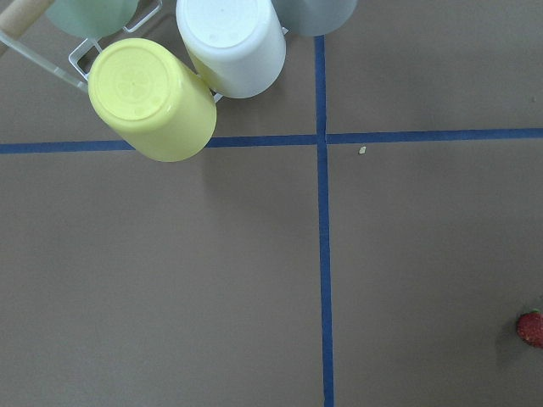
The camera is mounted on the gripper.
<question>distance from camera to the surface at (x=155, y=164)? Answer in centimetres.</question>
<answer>I'd say 38.8 centimetres.</answer>
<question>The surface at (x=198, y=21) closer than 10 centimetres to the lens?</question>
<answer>no</answer>
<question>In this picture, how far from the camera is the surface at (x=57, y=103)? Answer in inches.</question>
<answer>15.4 inches from the camera.</answer>
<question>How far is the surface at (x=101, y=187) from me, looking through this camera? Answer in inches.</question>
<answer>It's 15.3 inches away.</answer>
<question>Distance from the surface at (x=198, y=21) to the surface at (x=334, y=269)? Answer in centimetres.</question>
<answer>About 24.9 centimetres apart.</answer>
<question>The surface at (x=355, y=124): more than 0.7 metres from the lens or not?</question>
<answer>no</answer>
